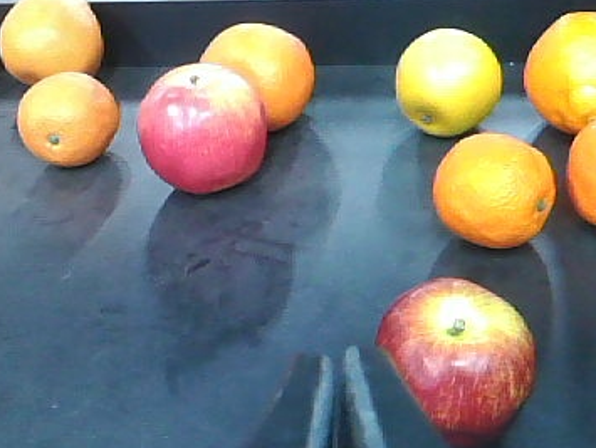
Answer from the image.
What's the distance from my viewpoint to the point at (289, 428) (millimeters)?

Relative to the camera, the point at (289, 428) sits at a depth of 94mm.

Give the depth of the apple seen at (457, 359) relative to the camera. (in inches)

Looking through the camera, the apple seen at (457, 359) is about 14.0in away.

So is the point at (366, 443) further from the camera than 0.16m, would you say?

no

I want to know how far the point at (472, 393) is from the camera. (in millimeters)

Measured from the camera, the point at (472, 393) is 352mm away.

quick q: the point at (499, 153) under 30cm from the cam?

no

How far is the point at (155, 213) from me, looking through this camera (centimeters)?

The estimated depth of the point at (155, 213) from the camera is 61.6cm.

